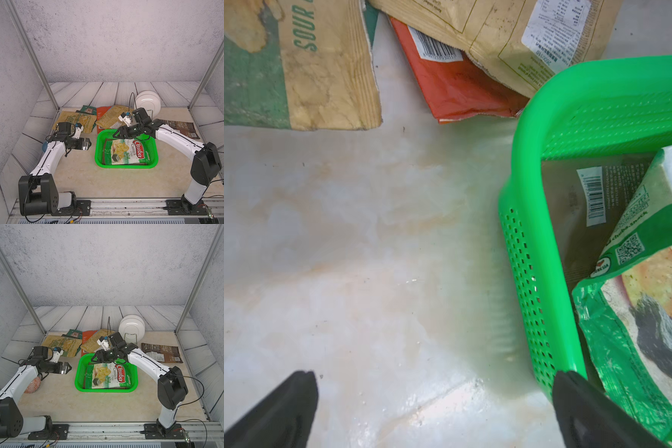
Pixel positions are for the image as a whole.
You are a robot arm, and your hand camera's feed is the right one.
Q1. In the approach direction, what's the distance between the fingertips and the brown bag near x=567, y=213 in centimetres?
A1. 16.2 centimetres.

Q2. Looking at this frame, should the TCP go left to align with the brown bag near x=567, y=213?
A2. No.

